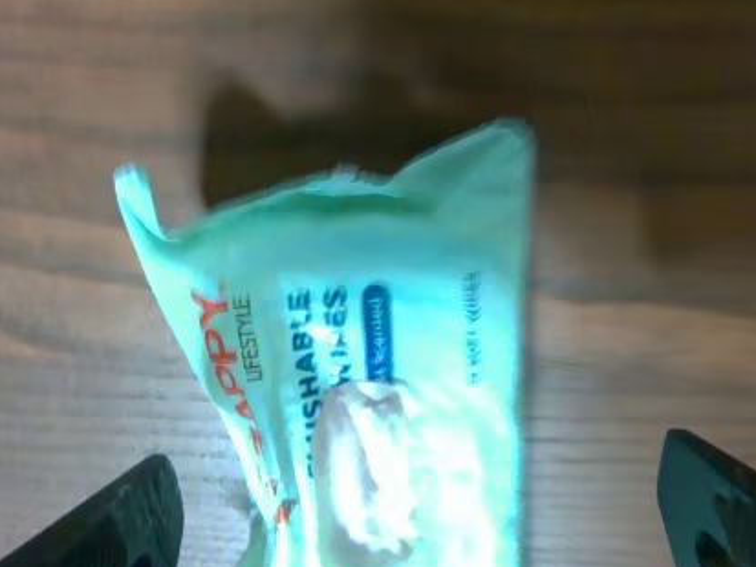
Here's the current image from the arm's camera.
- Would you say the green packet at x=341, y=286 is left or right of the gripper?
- left
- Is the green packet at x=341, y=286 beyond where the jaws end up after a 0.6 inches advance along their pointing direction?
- yes
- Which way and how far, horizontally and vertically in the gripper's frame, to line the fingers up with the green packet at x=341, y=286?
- left 0.4 inches and up 1.0 inches
